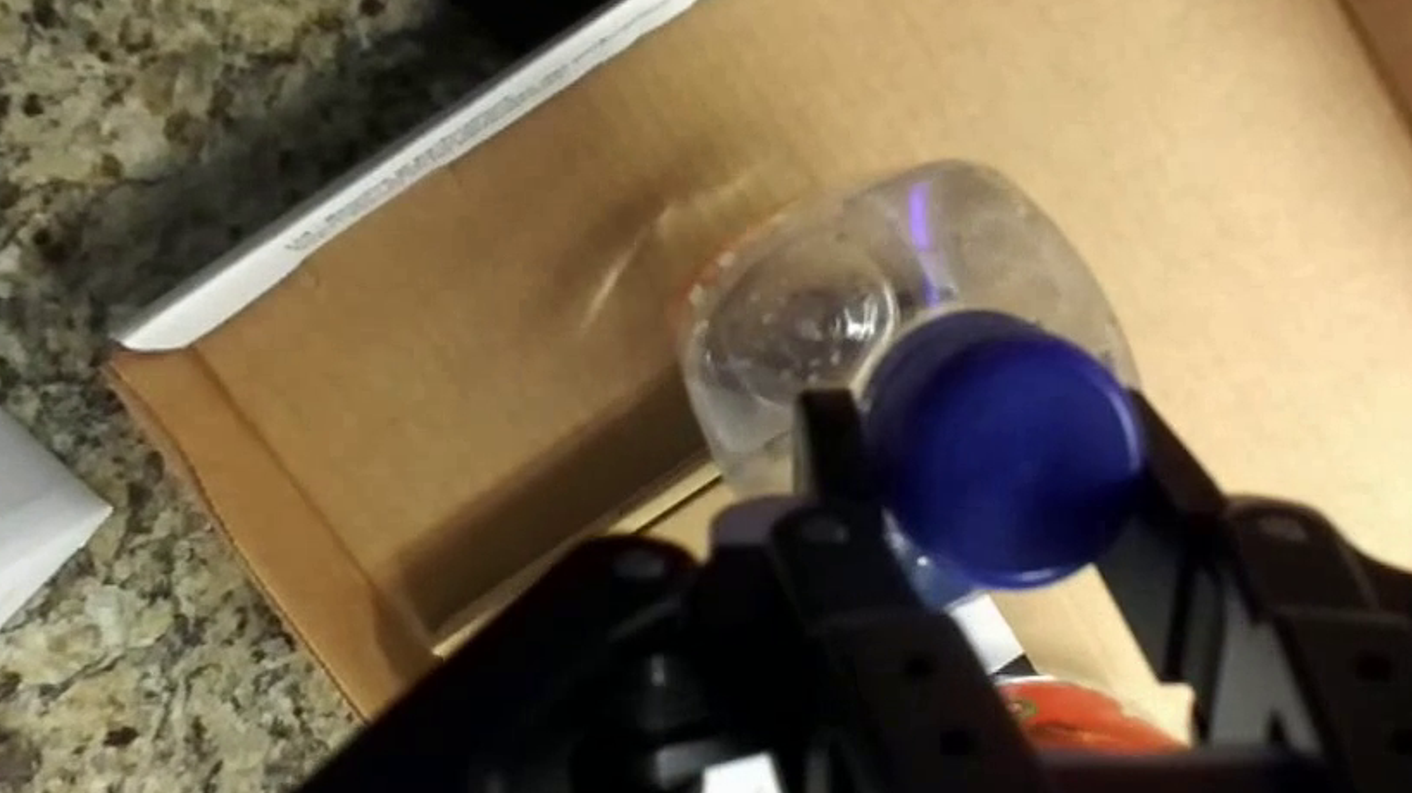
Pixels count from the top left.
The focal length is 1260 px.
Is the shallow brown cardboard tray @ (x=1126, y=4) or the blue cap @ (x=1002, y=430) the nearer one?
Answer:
the blue cap
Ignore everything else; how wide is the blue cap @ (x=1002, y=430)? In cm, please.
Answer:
around 3.3 centimetres
